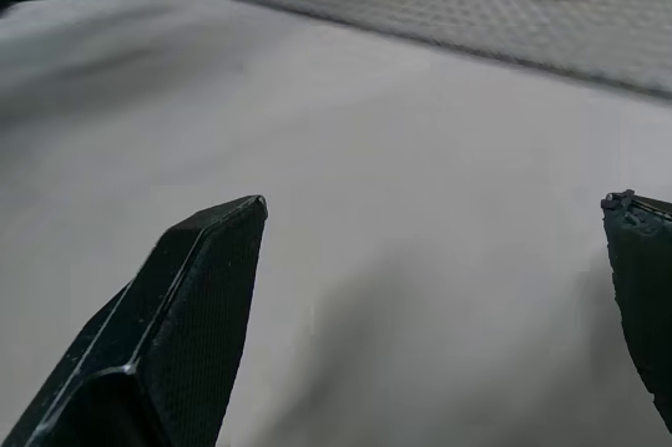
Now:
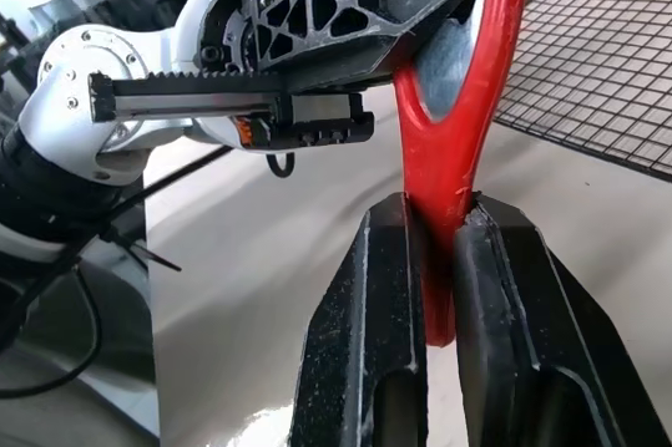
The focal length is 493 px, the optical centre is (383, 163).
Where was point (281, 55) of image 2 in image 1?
out of view
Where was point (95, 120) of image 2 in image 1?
out of view
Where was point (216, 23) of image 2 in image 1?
out of view
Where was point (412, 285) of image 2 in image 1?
on the gripper
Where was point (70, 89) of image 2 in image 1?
out of view
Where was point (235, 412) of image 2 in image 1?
out of view
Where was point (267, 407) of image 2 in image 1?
out of view
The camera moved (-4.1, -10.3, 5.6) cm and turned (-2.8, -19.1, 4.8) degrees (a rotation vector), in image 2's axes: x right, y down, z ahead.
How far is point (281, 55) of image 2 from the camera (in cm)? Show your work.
Same point in image 1: out of view, so can't triangulate
Depth ~ 13.0 cm
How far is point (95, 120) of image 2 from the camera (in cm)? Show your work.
Same point in image 1: out of view, so can't triangulate
Depth ~ 11.1 cm
